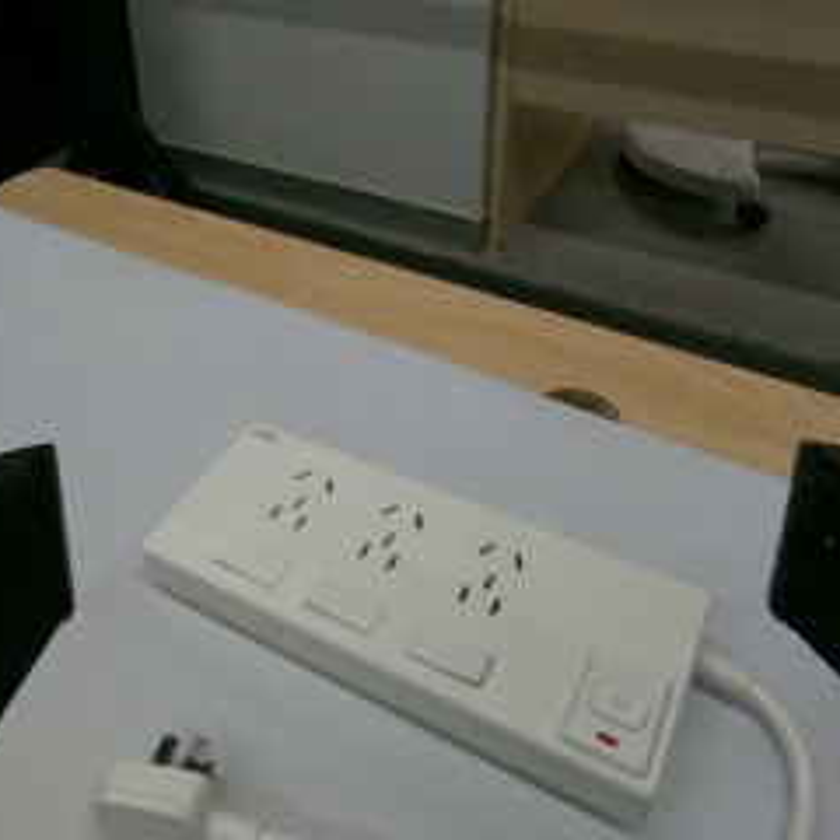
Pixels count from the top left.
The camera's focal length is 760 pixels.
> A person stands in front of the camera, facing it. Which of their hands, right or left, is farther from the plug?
Left
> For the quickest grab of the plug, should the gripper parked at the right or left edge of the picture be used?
Left
